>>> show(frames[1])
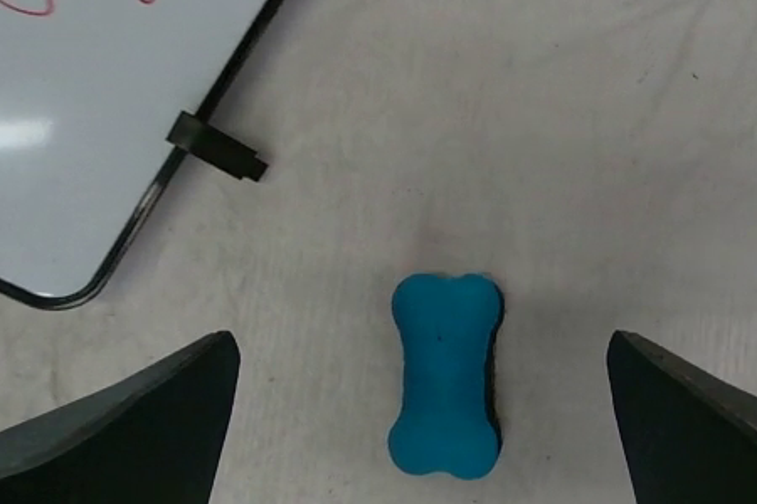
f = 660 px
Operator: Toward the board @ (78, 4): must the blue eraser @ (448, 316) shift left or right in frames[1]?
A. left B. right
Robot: A.
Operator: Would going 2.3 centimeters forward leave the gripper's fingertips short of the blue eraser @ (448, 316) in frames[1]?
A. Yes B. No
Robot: A.
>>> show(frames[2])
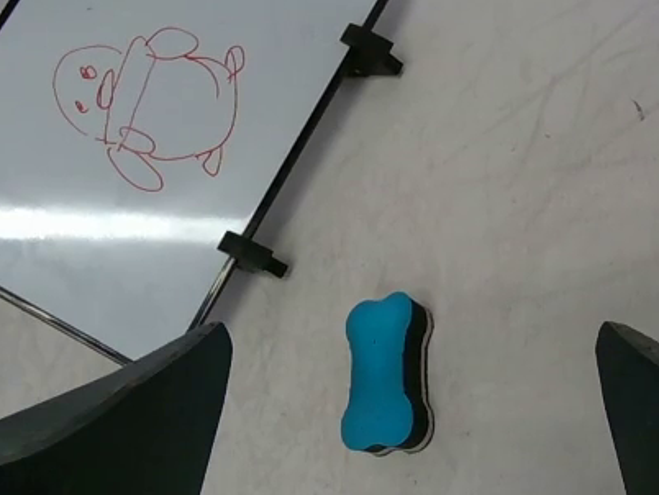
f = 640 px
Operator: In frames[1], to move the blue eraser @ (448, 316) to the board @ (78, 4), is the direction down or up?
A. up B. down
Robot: A.
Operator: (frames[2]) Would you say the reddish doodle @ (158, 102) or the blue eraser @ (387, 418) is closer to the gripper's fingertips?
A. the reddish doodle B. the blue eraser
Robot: B.
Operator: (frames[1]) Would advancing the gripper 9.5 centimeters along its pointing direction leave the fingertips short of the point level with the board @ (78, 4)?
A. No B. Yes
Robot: B.
